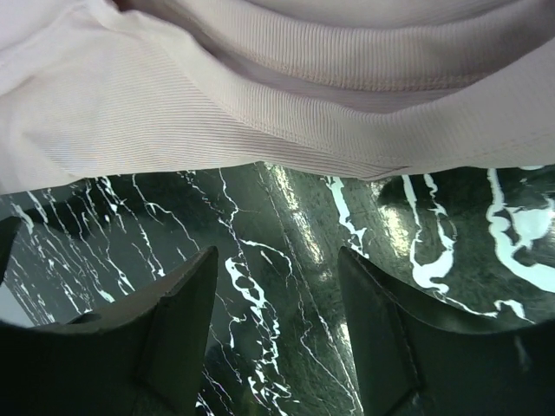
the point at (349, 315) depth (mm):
132
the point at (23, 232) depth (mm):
417
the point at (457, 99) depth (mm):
115
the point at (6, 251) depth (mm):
383
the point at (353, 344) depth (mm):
128
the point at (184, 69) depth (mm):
176
